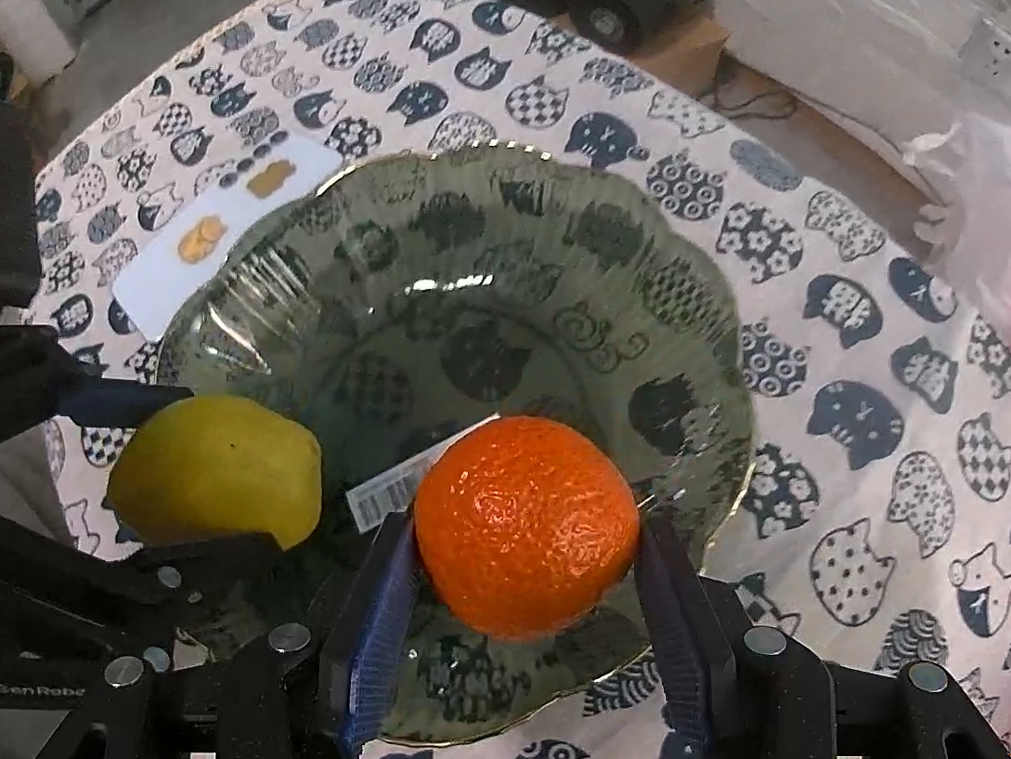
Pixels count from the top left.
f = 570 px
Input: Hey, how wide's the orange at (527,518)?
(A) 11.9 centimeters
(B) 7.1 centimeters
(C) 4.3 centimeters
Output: C
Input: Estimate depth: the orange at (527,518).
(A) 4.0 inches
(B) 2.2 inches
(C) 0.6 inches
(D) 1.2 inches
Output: A
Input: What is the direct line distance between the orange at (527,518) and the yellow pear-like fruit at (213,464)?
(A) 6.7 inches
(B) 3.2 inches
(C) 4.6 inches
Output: C
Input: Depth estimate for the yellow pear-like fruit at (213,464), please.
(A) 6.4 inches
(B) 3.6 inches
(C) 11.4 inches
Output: A
